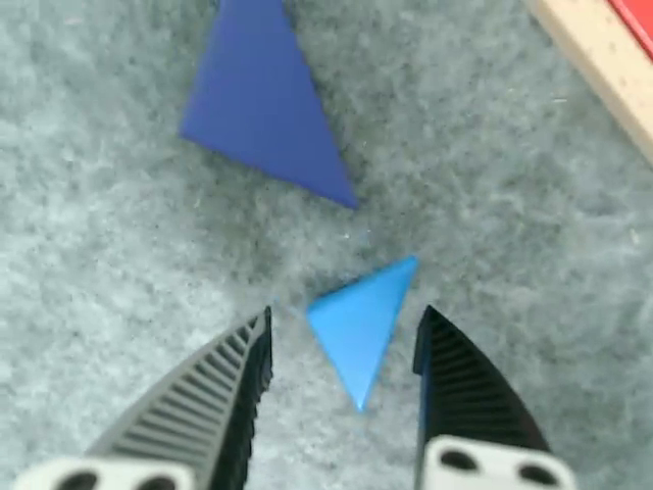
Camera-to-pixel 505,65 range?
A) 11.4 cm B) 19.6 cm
A
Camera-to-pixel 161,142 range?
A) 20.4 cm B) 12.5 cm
B
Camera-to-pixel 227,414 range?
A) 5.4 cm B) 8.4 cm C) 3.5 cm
B
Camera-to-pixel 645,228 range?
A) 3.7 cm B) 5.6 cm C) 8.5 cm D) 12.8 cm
D
